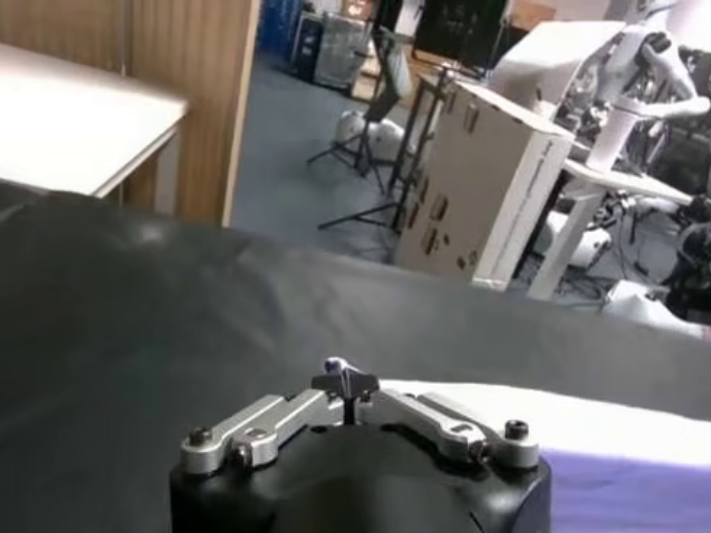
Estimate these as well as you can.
- Which sits in front relative to the camera, the surface at 71,255 or the surface at 578,229?
[A] the surface at 578,229 [B] the surface at 71,255
- B
- What distance separates the surface at 255,338 from the surface at 578,229?
[A] 2731 mm [B] 1394 mm
- B
- Of the surface at 254,355 and the surface at 495,370, which is a longer way from the camera?
[A] the surface at 254,355 [B] the surface at 495,370
- B
- How far is the surface at 255,338 from where the picture was taken?
[A] 137 mm [B] 613 mm [C] 372 mm [D] 226 mm
- C
